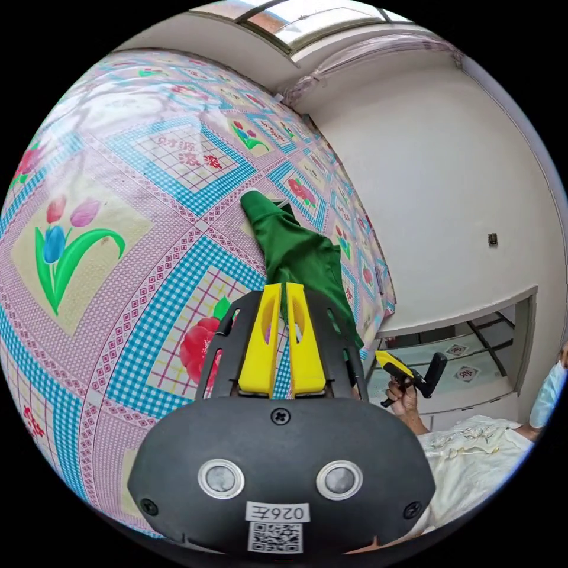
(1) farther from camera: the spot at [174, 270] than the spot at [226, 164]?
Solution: Nope.
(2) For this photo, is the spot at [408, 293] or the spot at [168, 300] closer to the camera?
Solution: That's the spot at [168, 300].
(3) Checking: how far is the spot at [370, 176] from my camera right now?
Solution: The camera is 99.9 centimeters from the spot at [370, 176].
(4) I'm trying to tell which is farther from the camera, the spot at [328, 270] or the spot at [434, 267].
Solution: The farther one is the spot at [434, 267].
